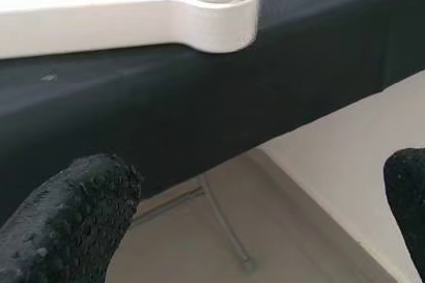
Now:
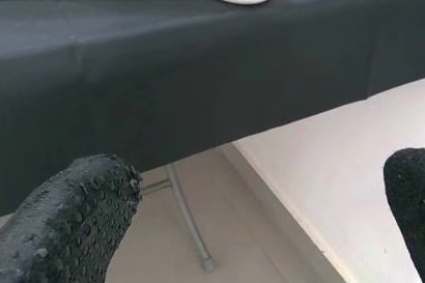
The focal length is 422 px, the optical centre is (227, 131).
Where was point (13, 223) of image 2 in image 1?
on the gripper
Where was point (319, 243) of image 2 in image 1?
[355, 235]
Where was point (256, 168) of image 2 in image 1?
[284, 167]
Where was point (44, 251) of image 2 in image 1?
on the gripper
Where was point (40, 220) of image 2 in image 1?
on the gripper
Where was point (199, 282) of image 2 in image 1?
out of view
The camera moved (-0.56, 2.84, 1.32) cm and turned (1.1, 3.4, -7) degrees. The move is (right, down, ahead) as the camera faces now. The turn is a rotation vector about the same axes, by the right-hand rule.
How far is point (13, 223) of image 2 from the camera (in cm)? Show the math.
Same point in image 1: it moves with the camera, so can't triangulate
Depth: about 6.6 cm
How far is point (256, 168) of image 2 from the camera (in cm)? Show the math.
Same point in image 1: (284, 167)
Lens distortion: small
With the camera's turn undone = (284, 167) rotated by (-1.1, -3.4, 7) degrees = (254, 180)
Disparity in y = 180 - 168 = 12 px
Pixels from centre = 180 - 131 = 49 px
Depth = (focal length * move down - pixels from centre * move ahead) / disparity = (422 * 2.84 - 49 * 1.32) / 12 = (1198.48 - 64.68) / 12 = 1133.8 / 12 = 94.5 cm
